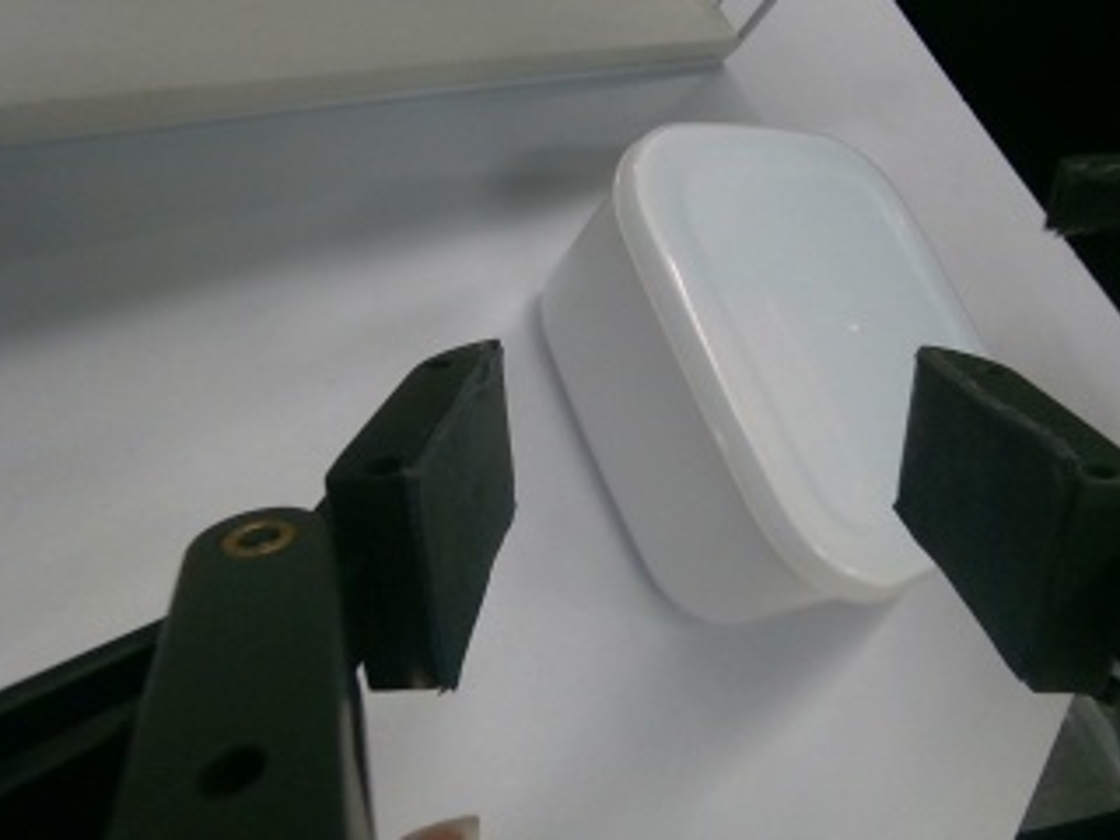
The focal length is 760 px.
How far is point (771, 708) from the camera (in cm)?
21.4
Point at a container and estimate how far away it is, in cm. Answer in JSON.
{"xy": [747, 299], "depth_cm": 17.7}
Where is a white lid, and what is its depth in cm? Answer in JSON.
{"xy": [799, 292], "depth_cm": 18.9}
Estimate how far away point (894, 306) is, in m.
0.212
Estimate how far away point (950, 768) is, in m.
0.244
